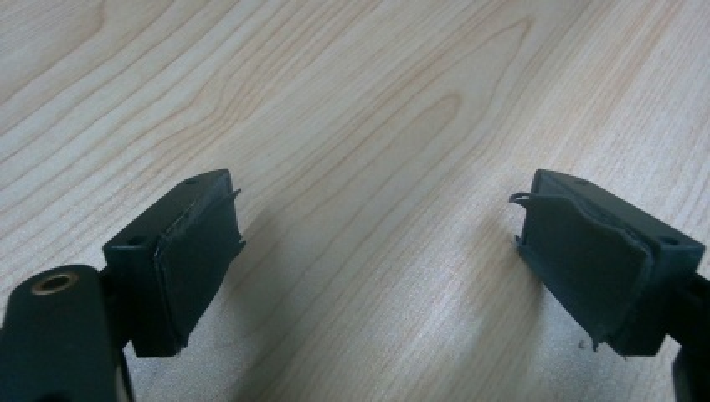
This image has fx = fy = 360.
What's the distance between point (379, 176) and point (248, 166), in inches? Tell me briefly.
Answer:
Somewhere around 1.6 in.
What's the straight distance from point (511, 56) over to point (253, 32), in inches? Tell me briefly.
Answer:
Around 3.7 in.
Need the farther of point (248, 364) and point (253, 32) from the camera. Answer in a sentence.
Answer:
That would be point (253, 32).
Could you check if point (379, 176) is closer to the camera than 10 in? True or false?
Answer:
True.
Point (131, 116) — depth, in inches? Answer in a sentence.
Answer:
The depth is 4.7 in.
